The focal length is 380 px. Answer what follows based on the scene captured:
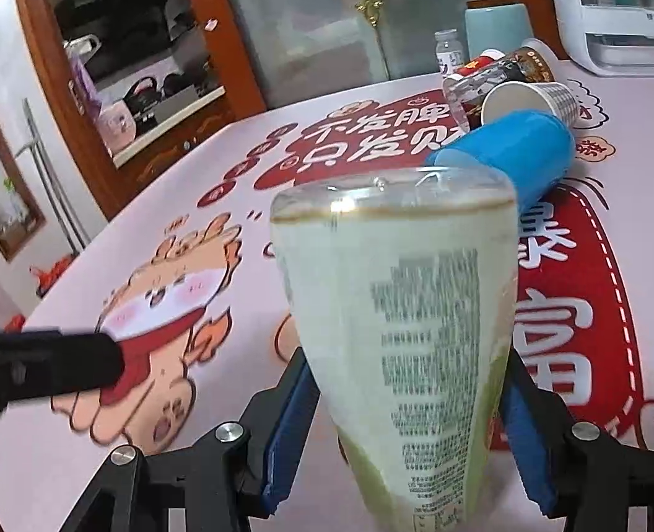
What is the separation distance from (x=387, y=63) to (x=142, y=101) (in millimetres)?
1474

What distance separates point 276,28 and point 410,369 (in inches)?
34.70

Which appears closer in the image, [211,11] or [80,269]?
[80,269]

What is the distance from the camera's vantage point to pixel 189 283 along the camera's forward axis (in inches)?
12.96

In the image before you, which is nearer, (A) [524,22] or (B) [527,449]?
(B) [527,449]

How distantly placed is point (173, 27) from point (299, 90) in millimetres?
2006

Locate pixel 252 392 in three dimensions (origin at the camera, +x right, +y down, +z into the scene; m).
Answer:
(-0.044, 0.070, 0.206)

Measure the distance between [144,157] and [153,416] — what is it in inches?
61.05

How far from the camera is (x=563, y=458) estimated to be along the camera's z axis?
6.0 centimetres

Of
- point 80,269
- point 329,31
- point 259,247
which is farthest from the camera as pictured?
point 329,31

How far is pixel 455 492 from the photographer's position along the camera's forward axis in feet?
0.28

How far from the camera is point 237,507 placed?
0.198 ft

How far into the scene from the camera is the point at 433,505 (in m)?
0.09

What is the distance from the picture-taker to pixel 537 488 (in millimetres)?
62

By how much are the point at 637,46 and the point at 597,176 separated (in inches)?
14.35

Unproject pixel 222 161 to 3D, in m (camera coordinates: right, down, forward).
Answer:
(-0.184, -0.175, 0.618)

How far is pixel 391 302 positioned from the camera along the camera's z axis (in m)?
0.07

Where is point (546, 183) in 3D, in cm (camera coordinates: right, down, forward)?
(13.9, -5.4, 21.1)

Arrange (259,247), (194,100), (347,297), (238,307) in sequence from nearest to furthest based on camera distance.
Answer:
(347,297)
(238,307)
(259,247)
(194,100)

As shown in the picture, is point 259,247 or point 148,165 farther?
point 148,165

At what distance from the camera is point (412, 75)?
72.7 cm

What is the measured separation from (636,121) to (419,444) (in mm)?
411

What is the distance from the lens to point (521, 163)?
19.8 cm
